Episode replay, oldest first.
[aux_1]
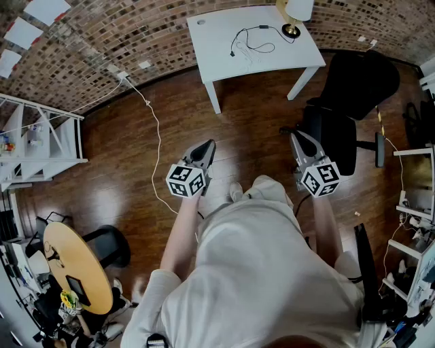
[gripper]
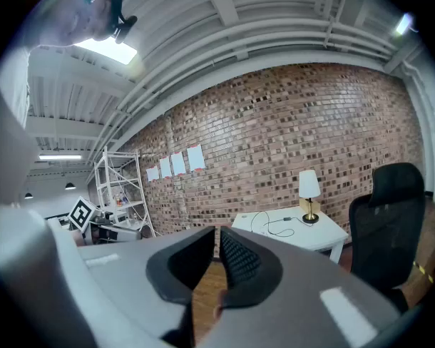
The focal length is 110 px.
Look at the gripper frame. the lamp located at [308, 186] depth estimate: 59.5 centimetres
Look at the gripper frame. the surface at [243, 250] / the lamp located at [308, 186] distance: 79.4 centimetres
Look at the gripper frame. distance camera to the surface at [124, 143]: 197.9 centimetres
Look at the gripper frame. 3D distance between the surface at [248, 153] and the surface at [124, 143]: 269.5 centimetres
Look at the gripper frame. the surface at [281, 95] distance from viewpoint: 88.8 centimetres
